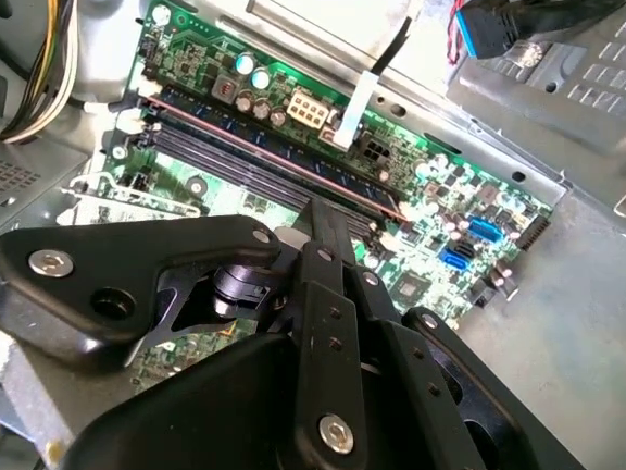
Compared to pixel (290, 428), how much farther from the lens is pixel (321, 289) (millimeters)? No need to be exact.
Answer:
37 mm behind.
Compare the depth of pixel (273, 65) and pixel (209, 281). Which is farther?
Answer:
My answer is pixel (273, 65).
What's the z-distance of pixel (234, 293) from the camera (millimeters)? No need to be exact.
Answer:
107 mm, roughly.
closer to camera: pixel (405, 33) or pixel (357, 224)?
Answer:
Pixel (405, 33).
